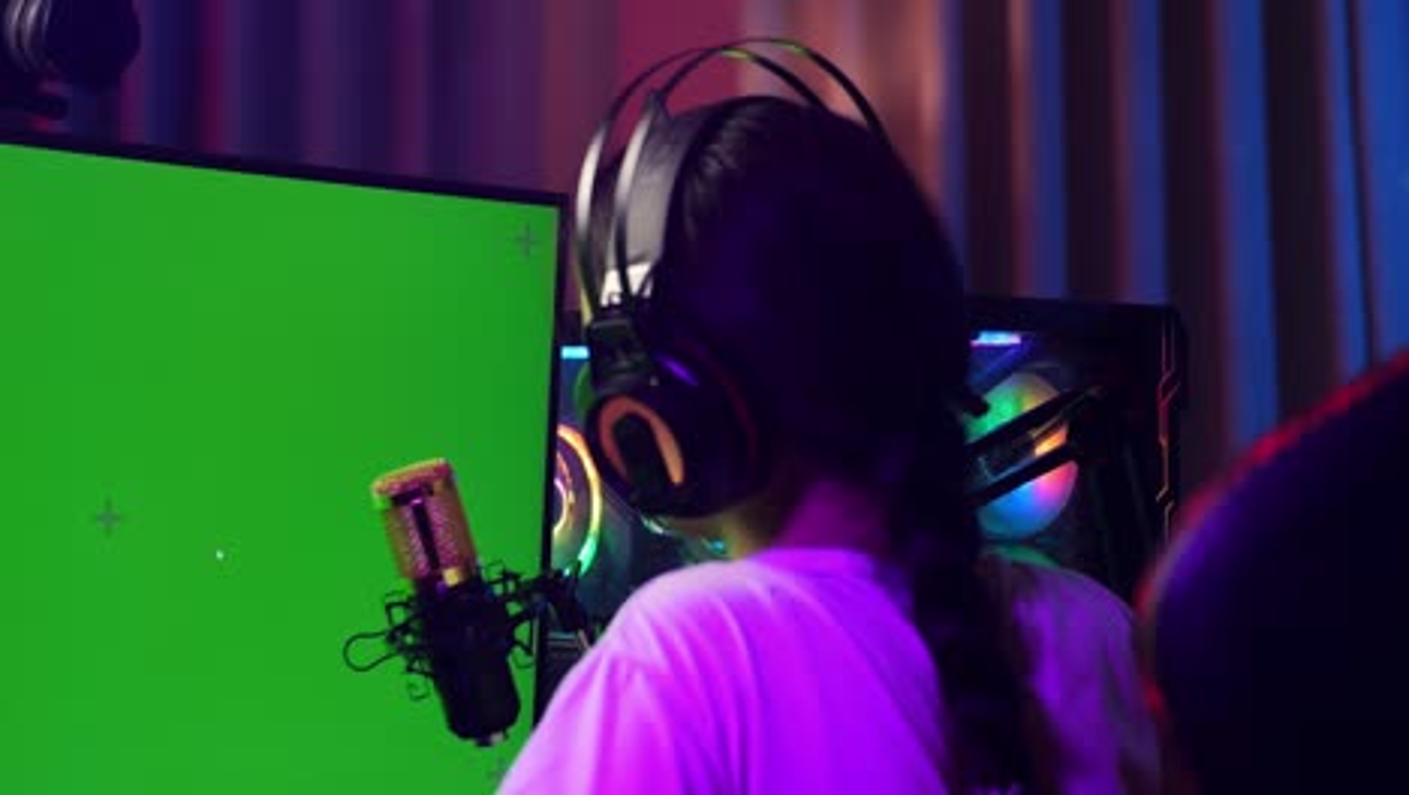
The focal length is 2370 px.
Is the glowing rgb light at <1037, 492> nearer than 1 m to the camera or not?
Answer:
No.
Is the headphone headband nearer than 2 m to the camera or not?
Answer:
Yes.
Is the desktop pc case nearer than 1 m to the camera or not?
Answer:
No.
